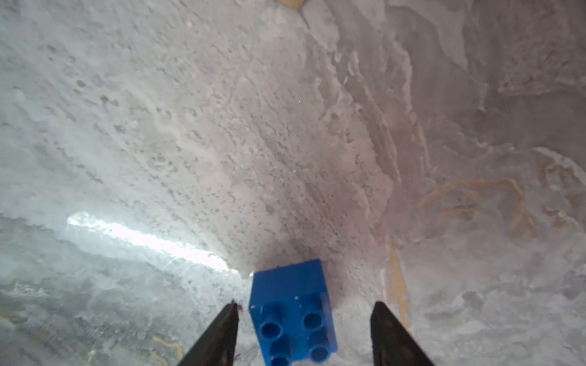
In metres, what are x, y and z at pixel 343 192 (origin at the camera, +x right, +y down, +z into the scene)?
(0.022, 0.004, 0.102)

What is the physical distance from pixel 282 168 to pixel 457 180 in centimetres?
7.8

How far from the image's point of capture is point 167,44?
83 millimetres

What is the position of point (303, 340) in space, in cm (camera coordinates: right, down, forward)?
(0.4, 5.9, 9.5)

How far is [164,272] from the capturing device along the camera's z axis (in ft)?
0.35

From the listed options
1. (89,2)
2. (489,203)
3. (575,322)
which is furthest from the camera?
(575,322)

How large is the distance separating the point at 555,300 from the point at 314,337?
0.14 meters

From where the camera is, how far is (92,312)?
112 mm

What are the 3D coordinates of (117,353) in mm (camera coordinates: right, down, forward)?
(-86, 78, 119)

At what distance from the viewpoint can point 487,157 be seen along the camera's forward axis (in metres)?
0.10

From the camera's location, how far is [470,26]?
8.6cm

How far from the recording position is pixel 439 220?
10.8cm

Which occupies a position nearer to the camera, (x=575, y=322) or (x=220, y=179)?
(x=220, y=179)

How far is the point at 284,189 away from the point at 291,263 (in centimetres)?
3.4

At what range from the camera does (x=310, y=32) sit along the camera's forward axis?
0.276 feet

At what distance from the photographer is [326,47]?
0.09 metres

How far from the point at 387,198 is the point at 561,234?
0.312 feet

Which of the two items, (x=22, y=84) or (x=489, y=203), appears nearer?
(x=22, y=84)

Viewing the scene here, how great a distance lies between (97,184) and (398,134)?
0.12 m

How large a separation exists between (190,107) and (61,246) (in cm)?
7.9

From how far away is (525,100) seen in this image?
0.309 ft

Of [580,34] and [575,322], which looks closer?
[580,34]

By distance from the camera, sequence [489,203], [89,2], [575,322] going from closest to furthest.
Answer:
[89,2], [489,203], [575,322]
